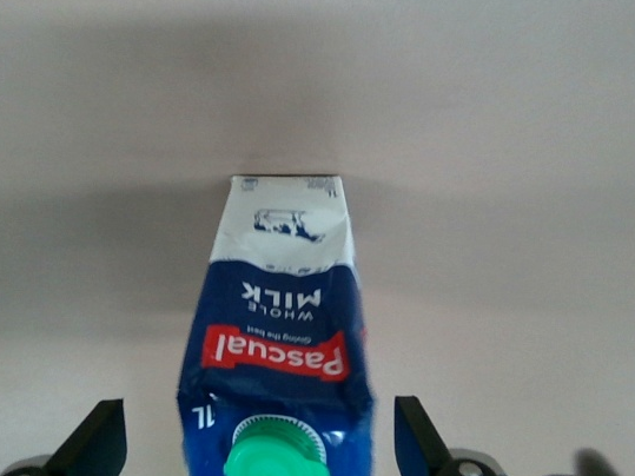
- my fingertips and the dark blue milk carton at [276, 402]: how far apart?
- Around 0.3 inches, I'd say.
